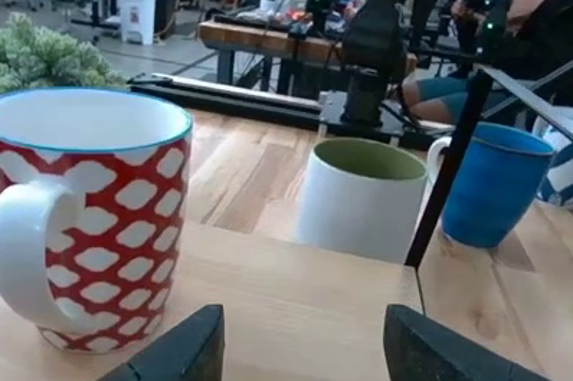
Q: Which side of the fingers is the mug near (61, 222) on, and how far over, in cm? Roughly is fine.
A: left: 8cm
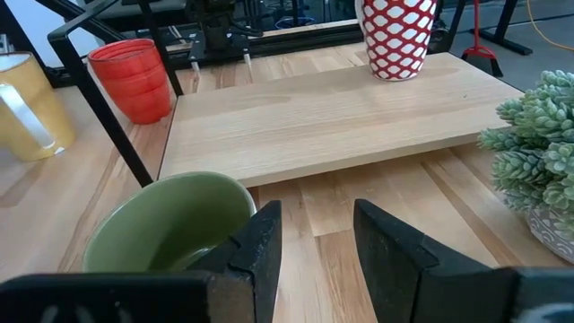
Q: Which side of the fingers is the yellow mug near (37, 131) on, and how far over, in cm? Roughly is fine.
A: left: 32cm
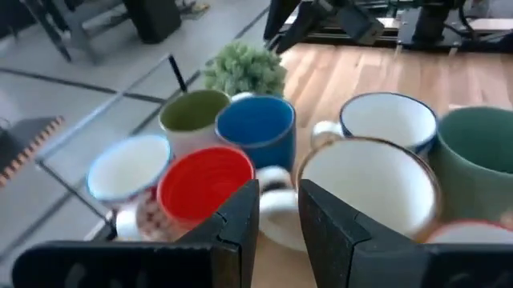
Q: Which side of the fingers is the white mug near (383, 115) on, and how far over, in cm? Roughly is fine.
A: right: 11cm
